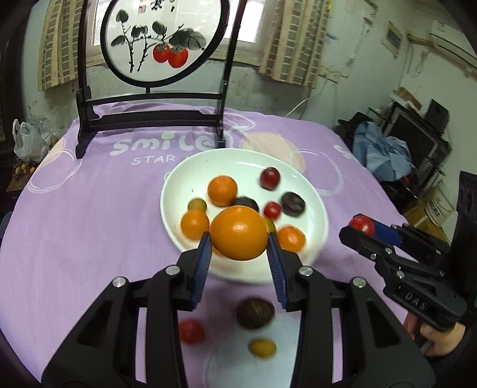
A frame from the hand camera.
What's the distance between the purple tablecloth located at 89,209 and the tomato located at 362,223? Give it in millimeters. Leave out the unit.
355
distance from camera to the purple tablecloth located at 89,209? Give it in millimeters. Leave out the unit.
217
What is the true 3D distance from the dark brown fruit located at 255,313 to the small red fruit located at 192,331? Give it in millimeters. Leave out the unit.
70
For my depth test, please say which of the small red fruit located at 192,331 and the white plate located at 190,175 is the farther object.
white plate
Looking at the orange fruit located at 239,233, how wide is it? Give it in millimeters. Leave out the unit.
36
